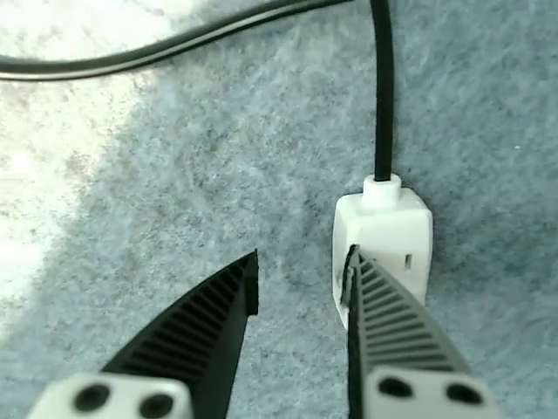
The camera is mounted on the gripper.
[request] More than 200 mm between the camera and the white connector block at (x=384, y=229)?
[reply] Nope
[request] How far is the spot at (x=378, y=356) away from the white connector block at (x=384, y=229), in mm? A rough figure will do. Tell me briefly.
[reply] About 46 mm apart.
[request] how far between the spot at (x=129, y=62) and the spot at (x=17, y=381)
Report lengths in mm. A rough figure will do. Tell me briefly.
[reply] Approximately 168 mm.
